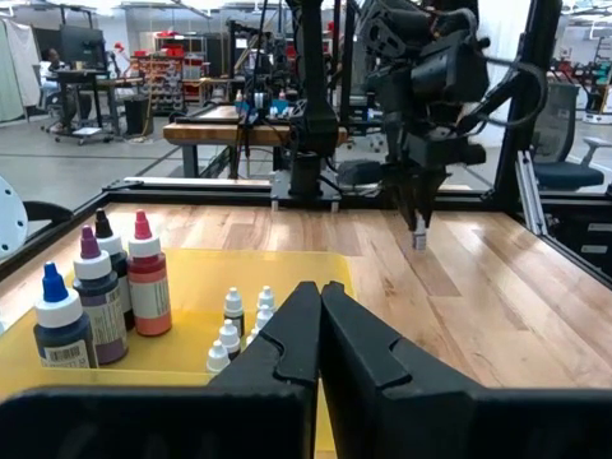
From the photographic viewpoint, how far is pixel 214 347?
305 millimetres

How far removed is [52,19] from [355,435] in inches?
215.79

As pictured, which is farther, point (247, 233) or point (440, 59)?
point (247, 233)

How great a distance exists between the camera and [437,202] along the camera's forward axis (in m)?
0.770

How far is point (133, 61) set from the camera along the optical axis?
14.088 feet

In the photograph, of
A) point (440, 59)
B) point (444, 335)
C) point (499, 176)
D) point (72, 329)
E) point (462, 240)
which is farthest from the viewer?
point (499, 176)

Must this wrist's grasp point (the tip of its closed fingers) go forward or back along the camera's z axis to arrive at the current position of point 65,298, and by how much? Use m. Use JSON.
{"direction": "forward", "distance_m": 0.153}

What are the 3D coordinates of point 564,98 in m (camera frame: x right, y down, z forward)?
(1.781, -0.903, 2.924)

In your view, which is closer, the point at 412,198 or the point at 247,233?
the point at 412,198

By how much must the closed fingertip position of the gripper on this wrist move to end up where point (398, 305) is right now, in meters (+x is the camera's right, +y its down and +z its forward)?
(0.095, 0.062, 0.344)

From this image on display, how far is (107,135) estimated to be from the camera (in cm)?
440.8

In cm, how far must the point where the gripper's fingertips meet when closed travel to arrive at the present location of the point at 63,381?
22.0

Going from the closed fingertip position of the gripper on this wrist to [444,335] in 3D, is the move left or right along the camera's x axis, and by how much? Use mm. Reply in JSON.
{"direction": "right", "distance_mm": 129}

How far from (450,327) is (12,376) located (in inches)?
14.67

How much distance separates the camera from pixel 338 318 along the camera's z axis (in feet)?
0.271

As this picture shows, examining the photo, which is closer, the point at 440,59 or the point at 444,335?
the point at 444,335

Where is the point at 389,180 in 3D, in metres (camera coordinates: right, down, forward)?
(0.105, -0.062, 0.530)

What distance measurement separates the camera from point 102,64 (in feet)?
14.027

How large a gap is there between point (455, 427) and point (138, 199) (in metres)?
0.809

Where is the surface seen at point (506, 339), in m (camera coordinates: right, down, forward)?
(0.193, 0.106, 0.404)

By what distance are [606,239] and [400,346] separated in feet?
2.942

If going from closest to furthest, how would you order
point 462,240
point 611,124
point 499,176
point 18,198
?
point 18,198 → point 462,240 → point 499,176 → point 611,124

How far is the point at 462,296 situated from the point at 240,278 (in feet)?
0.829

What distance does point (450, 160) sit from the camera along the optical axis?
0.497m

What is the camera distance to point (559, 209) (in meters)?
0.770

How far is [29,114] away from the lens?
4509 mm

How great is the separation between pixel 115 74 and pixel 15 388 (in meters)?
4.901
